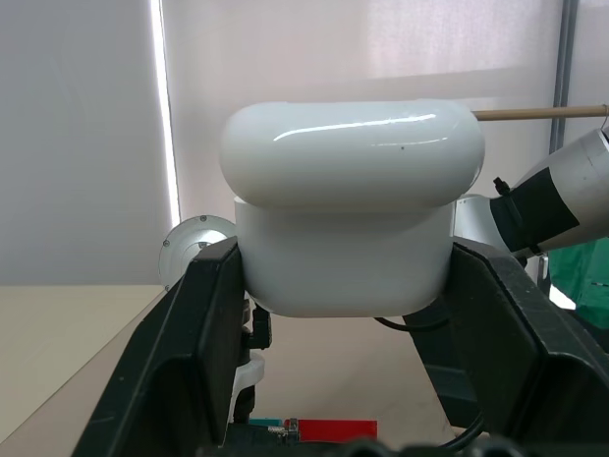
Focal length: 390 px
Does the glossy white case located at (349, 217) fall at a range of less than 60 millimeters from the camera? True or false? false
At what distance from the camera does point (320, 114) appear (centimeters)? 7.3 centimeters, roughly.
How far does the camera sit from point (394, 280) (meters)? Looks like 0.089 meters.
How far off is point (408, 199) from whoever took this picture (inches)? I'd estimate 2.9 inches.
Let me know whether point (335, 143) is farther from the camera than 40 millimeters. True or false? true
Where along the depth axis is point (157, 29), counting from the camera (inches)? About 36.6 inches.
